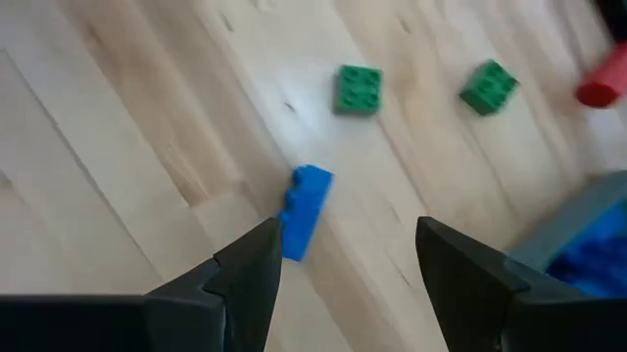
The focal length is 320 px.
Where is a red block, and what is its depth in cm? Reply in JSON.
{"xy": [602, 89], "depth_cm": 27.3}
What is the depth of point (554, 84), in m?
0.288
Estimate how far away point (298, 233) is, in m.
0.215
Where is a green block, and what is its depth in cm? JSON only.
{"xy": [491, 86], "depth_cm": 25.4}
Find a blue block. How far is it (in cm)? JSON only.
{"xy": [312, 180], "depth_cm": 21.7}
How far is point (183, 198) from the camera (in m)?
0.233
